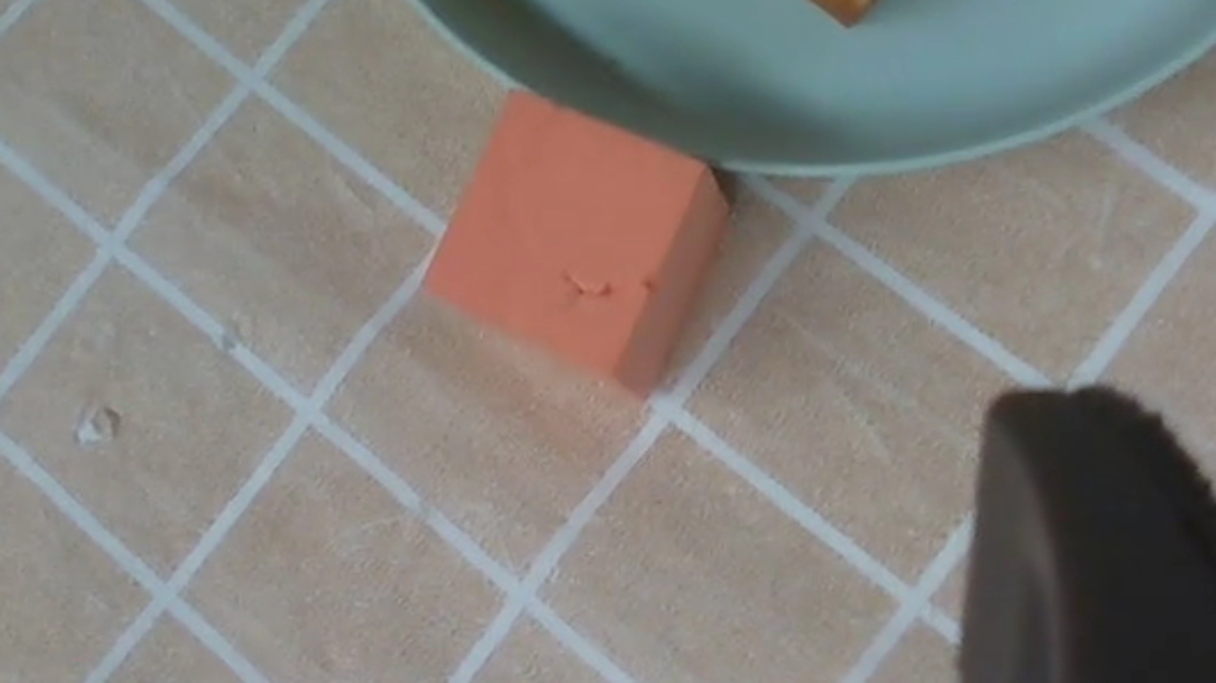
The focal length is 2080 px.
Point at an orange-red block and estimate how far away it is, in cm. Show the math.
Pixel: (580, 265)
Edge pixels: (465, 186), (699, 293)
Span in the image = √((699 - 465)² + (293 - 186)²) = 257 px
True span ≈ 4.3 cm
Distance from the camera = focal length × true span / span in the image = 2080 × 4.3 / 257 = 34.8 cm
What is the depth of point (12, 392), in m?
0.377
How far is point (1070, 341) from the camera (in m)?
0.334
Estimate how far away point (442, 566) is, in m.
0.349
